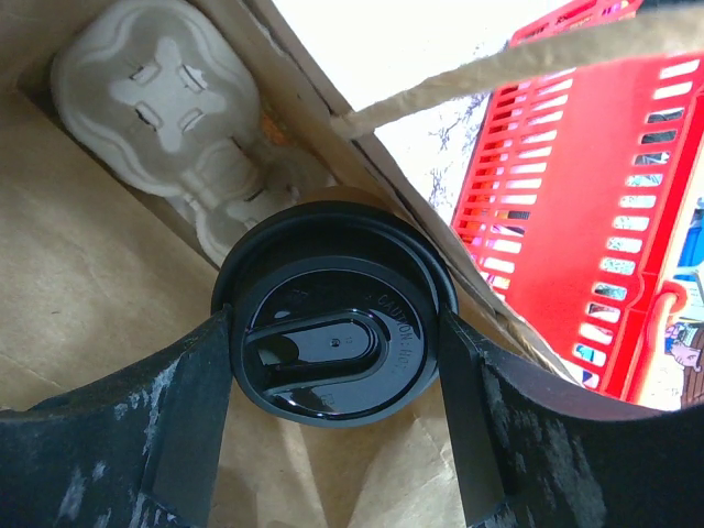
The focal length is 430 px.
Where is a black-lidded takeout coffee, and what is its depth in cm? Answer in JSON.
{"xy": [330, 288], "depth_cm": 13.5}
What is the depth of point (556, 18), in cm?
41.4
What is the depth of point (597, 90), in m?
0.35
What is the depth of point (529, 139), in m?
0.41
